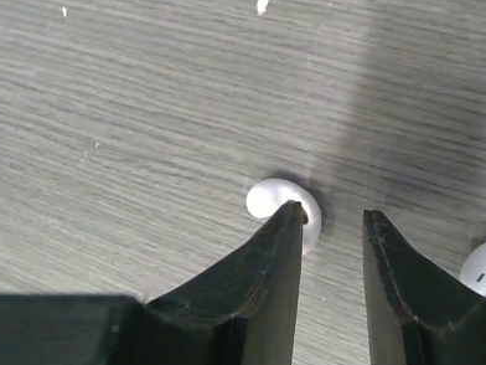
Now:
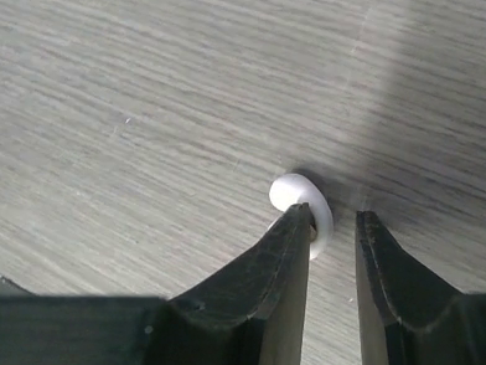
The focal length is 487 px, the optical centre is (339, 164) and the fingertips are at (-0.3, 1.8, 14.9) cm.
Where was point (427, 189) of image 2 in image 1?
[386, 187]
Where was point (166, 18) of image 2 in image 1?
[130, 43]
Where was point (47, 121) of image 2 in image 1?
[15, 150]
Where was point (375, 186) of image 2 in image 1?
[338, 189]
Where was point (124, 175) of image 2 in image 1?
[95, 198]
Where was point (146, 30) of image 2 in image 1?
[112, 56]
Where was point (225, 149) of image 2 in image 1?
[194, 165]
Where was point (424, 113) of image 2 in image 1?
[378, 117]
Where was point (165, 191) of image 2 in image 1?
[138, 211]
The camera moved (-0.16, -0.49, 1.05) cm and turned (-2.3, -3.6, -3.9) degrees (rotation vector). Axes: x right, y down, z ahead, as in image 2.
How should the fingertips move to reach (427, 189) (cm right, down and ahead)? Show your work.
Match in image 1: (386, 187)
Lens distortion: small
With the camera's turn undone = (386, 187) rotated by (2.3, 3.6, 3.9) degrees = (416, 172)
Disparity in y = 172 - 189 = -17 px
Pixels from centre = 172 - 164 = 8 px
Depth = (focal length * move down - pixels from centre * move ahead) / disparity = (487 * (-0.49) - 8 * 1.05) / (-17) = (-238.63 - 8.4) / (-17) = -247.03 / (-17) = 14.5 cm
Right of the camera = (x - centre x) * depth / focal length = (427 - 339) * 14.5 / 487 = 2.6 cm
Down from the camera = (y - centre y) * depth / focal length = (189 - 164) * 14.5 / 487 = 0.7 cm
Offset = (right, down, depth) - fingertips = (2.6, 0.7, 14.5) - (-0.3, 1.8, 14.9) = (2.9, -1.1, -0.4) cm
Between the fingers? maybe
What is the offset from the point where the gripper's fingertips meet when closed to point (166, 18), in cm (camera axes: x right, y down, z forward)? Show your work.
Match in image 1: (130, 43)
Lens distortion: small
With the camera's turn undone = (130, 43) rotated by (2.3, 3.6, 3.9) degrees = (172, 12)
Disparity in x = 172 - 166 = 6 px, too small to triangulate
Depth by eye ~ 15.9 cm
Right of the camera = (x - centre x) * depth / focal length = (166 - 339) * 15.9 / 487 = -5.6 cm
Down from the camera = (y - centre y) * depth / focal length = (18 - 164) * 15.9 / 487 = -4.8 cm
Offset = (right, down, depth) - fingertips = (-5.6, -4.8, 15.9) - (-0.3, 1.8, 14.9) = (-5.3, -6.6, 1.0) cm
Between the fingers? no
